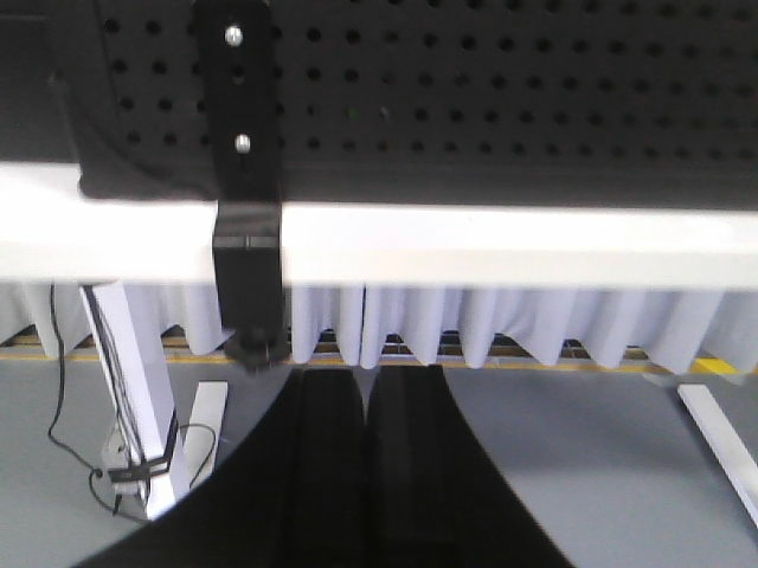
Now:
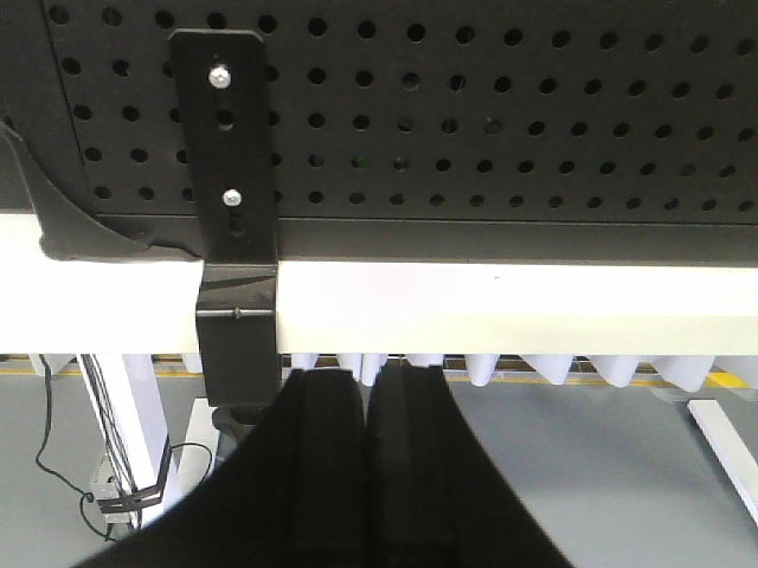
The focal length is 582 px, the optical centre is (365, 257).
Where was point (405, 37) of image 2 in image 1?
[386, 1]
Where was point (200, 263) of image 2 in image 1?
[215, 203]
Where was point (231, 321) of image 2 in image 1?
[242, 251]
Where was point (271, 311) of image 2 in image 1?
[276, 244]
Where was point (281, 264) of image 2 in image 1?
[284, 207]
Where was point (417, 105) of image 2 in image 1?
[398, 62]
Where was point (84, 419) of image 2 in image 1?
[96, 398]
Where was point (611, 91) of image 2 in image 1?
[560, 50]
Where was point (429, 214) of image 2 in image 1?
[410, 159]
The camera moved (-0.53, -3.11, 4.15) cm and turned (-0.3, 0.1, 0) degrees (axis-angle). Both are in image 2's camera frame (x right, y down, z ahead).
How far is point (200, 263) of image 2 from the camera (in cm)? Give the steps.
In image 1: (215, 203)
Lens distortion: small
With the camera's turn undone = (215, 203) rotated by (0.3, -0.1, 0) degrees = (214, 200)
Shift in y = 200 - 263 = -63 px
Pixels from centre = 200 - 257 = -57 px
Depth = (focal length * move down - pixels from centre * move ahead) / shift = (582 * (-3.11) - (-57) * 4.15) / (-63) = (-1810.02 - (-236.55)) / (-63) = -1573.47 / (-63) = 25.0 cm
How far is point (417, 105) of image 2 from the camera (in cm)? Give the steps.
In image 1: (398, 62)
Lens distortion: small
With the camera's turn undone = (398, 62) rotated by (0.3, -0.1, 0) degrees = (397, 59)
Shift in y = 59 - 105 = -46 px
Pixels from centre = 59 - 257 = -198 px
Depth = (focal length * move down - pixels from centre * move ahead) / shift = (582 * (-3.11) - (-198) * 4.15) / (-46) = (-1810.02 - (-821.7)) / (-46) = -988.32 / (-46) = 21.5 cm
